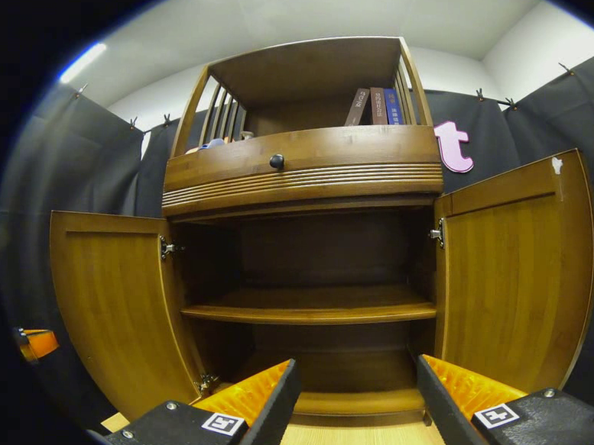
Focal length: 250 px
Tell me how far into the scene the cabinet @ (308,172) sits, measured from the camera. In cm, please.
Somewhere near 41.9 cm.
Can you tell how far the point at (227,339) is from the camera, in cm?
Somewhere near 67.0 cm.
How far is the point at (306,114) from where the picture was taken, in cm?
Depth: 87.9 cm.
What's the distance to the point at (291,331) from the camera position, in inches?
It's 32.6 in away.
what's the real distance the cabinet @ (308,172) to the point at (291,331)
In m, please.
Approximately 0.691 m.
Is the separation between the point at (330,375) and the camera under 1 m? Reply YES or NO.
YES
